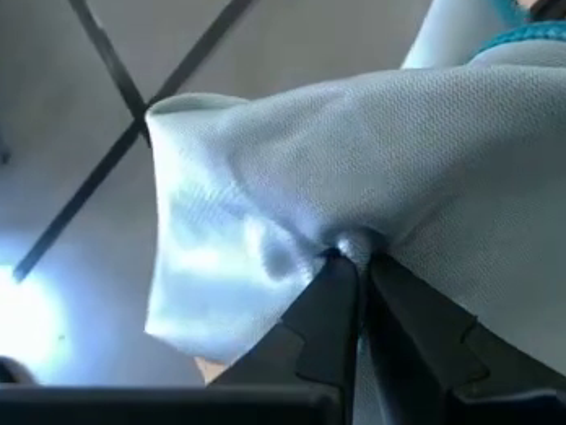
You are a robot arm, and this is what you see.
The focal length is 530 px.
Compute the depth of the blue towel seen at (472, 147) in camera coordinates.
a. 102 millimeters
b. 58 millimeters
a

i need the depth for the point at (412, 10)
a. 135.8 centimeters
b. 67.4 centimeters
a

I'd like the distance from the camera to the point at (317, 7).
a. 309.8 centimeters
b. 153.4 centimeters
b

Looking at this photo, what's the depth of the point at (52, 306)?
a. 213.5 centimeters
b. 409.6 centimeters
a

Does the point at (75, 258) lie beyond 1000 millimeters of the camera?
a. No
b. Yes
b

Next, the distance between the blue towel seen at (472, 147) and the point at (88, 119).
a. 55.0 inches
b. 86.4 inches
b

